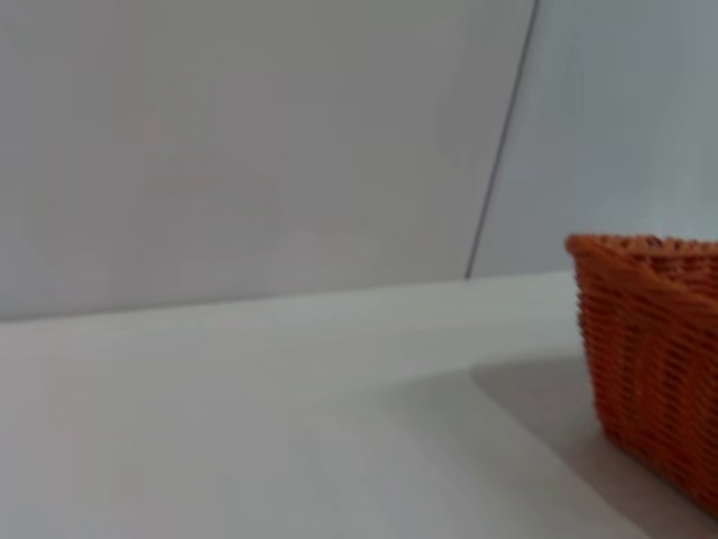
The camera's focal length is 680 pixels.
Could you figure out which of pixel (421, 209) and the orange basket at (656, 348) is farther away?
pixel (421, 209)
